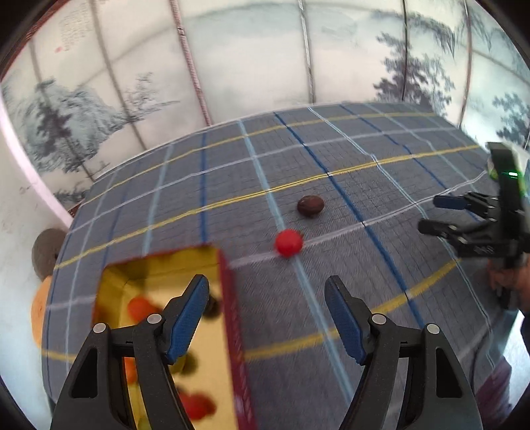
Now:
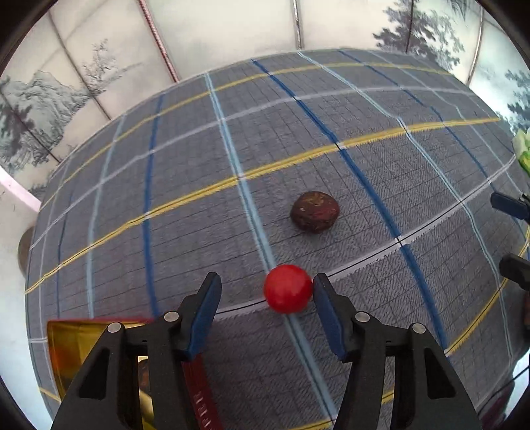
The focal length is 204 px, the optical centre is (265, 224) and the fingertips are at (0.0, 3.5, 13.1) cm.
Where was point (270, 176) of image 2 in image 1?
[286, 190]
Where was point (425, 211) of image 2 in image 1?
[384, 209]
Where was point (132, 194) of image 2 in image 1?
[188, 197]
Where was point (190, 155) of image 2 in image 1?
[234, 176]
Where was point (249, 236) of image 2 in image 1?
[272, 219]
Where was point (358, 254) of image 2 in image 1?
[336, 229]
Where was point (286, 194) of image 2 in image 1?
[295, 199]
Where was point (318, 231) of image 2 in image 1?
[312, 217]
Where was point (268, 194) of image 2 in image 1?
[284, 199]
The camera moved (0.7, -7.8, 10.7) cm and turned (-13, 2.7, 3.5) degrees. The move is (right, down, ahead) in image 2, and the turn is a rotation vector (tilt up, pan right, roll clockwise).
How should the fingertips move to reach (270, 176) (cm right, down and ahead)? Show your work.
Match in image 1: (286, 190)
Lens distortion: small
Corrected for the turn = (286, 190) rotated by (13, -2.7, -3.5) degrees = (274, 139)
Shift in y = 139 - 176 = -37 px
Pixels from centre = 139 - 224 = -85 px
Depth = (focal length * move down - pixels from centre * move ahead) / shift = (204 * (-7.8) - (-85) * 10.7) / (-37) = (-1591.2 - (-909.5)) / (-37) = -681.7 / (-37) = 18.4 cm
Right of the camera = (x - centre x) * depth / focal length = (270 - 265) * 18.4 / 204 = 0.5 cm
Down from the camera = (y - centre y) * depth / focal length = (176 - 224) * 18.4 / 204 = -4.3 cm
From the fingertips = (right, down, depth) - fingertips = (0.5, -4.3, 18.4) - (0.0, 3.5, 13.1) = (0.5, -7.8, 5.3) cm
Between the fingers? no
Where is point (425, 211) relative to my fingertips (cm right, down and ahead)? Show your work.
Match in image 1: (384, 209)
Lens distortion: large, but it mostly cancels out here
Corrected for the turn = (384, 209) rotated by (13, -2.7, -3.5) degrees = (374, 155)
Shift in y = 155 - 211 = -56 px
Pixels from centre = 155 - 224 = -69 px
Depth = (focal length * move down - pixels from centre * move ahead) / shift = (204 * (-7.8) - (-69) * 10.7) / (-56) = (-1591.2 - (-738.3)) / (-56) = -852.9 / (-56) = 15.2 cm
Right of the camera: about 15.5 cm
Down from the camera: about -1.2 cm
From the fingertips = (right, down, depth) - fingertips = (15.5, -1.2, 15.2) - (0.0, 3.5, 13.1) = (15.5, -4.7, 2.1) cm
Between the fingers? no
